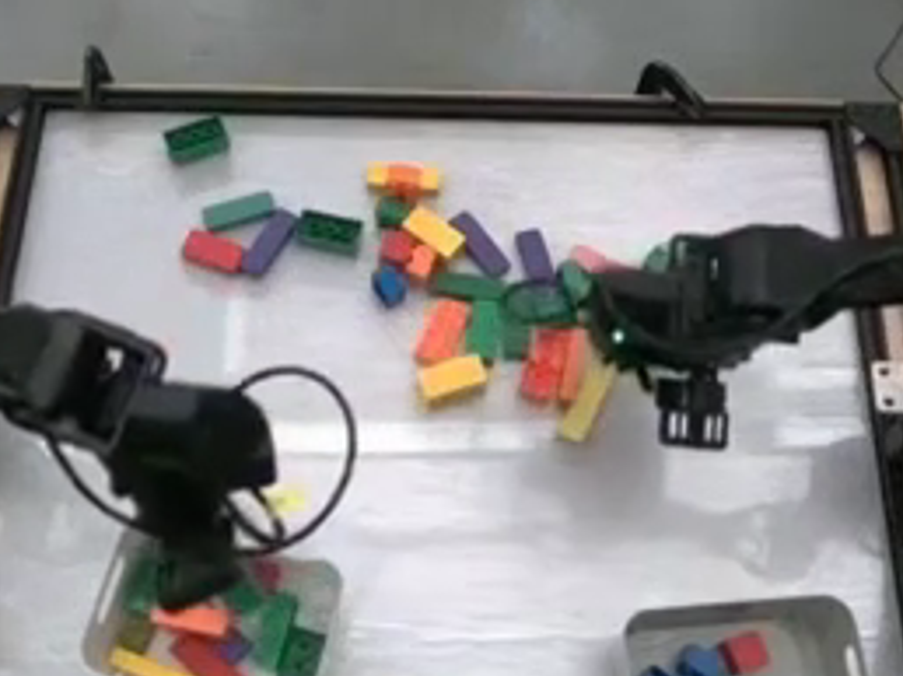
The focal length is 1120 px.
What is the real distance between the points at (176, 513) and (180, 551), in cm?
3.2
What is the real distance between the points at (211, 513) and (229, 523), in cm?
2.0
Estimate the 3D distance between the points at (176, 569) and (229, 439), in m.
0.12
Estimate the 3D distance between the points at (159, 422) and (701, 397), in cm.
45.5
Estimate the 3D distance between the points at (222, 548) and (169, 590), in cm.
4.5
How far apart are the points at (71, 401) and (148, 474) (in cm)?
10.0
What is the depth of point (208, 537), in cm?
78.3
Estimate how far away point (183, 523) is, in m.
0.81
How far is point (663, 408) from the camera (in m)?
0.93
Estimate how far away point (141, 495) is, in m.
0.79
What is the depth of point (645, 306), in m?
0.82
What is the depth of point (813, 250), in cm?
75.1
